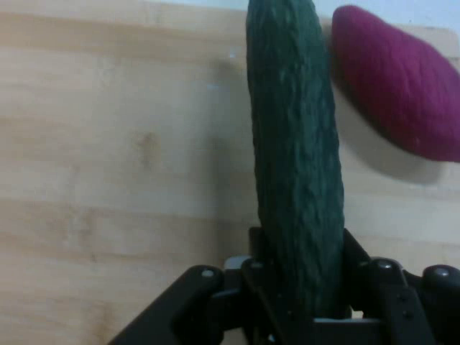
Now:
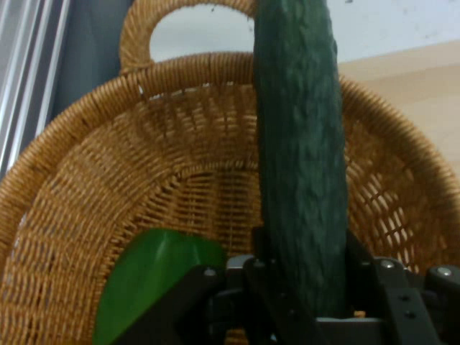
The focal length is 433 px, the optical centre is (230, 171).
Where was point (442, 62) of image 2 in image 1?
[30, 13]
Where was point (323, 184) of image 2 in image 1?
moved
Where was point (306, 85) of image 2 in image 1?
moved
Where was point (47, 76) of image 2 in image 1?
out of view
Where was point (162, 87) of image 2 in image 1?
out of view
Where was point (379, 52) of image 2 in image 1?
out of view
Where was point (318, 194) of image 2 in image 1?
moved
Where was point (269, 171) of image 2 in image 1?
moved
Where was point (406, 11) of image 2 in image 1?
out of view
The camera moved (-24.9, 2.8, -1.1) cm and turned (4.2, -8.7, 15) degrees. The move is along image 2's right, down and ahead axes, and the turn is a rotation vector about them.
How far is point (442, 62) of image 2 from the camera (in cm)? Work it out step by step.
Same point in image 1: (30, 13)
Lens distortion: small
With the camera's turn undone = (30, 13) rotated by (-4.2, 8.7, -15) degrees = (81, 100)
Disparity in x = 81 - 442 = -361 px
Pixels from centre = 81 - 230 = -149 px
Depth = (focal length * move right - pixels from centre * move ahead) / disparity = (433 * (-24.9) - (-149) * (-1.1)) / (-361) = (-10781.7 - 163.9) / (-361) = -10945.6 / (-361) = 30.3 cm
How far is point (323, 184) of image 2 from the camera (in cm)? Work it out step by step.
Same point in image 1: it moved, so can't triangulate
Estimated depth ≈ 14.2 cm
